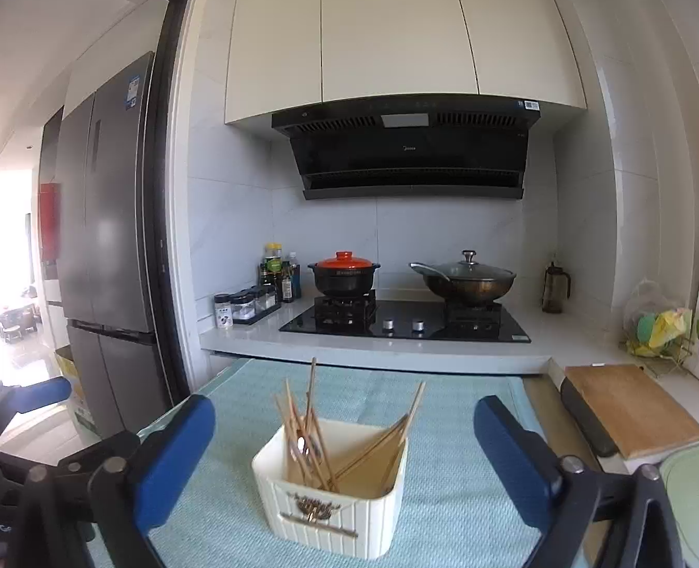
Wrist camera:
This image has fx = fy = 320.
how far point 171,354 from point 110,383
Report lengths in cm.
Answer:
approx. 56.6 centimetres
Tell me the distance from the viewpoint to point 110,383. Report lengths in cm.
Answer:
approx. 108.8 centimetres
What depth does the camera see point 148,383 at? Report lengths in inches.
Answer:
approx. 38.6 inches
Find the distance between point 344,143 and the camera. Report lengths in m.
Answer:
approx. 1.105 metres
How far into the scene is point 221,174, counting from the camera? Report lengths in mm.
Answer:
approx. 1032 millimetres
